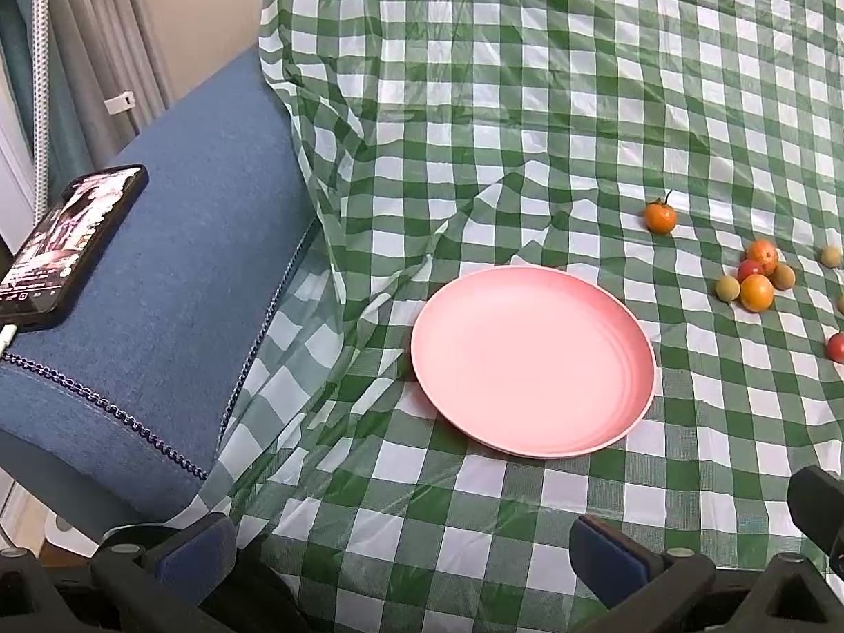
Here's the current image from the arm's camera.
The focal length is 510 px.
(1) With x increasing rightward, is the step dx from the image centre to the green checked cloth at 558,92 positive?
Solution: Yes
(2) If the camera pans left, will the phone drift toward the middle of the frame?
Solution: Yes
(3) To hide the phone, which half of the photo should you cover, the right or left?
Solution: Left
